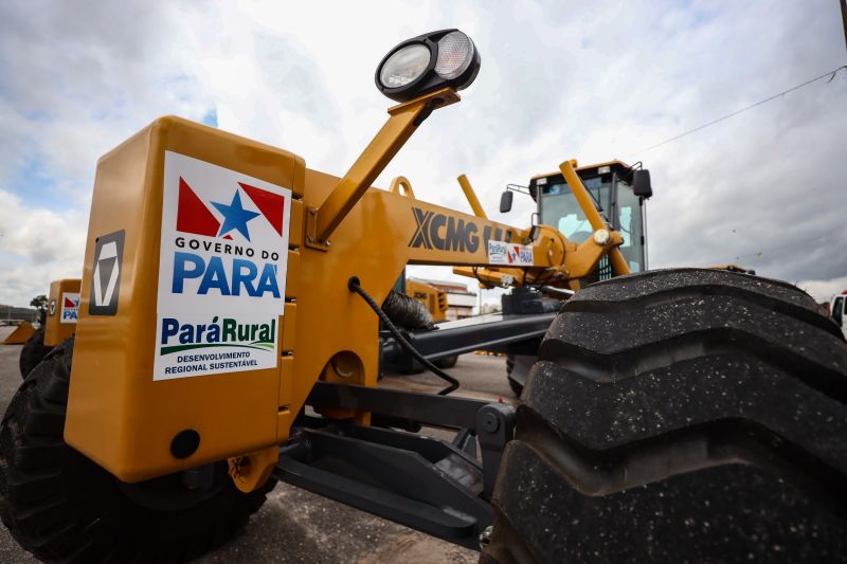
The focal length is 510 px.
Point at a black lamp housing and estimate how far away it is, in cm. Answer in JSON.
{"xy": [430, 73], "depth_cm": 130.0}
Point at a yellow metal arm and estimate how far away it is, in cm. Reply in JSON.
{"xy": [373, 162], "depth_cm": 143.7}
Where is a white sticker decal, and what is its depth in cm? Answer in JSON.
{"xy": [219, 270], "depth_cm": 121.5}
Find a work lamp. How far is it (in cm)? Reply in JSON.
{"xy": [428, 65], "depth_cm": 130.0}
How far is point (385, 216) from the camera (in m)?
1.877
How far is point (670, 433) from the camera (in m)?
0.814
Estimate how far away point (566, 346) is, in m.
1.000
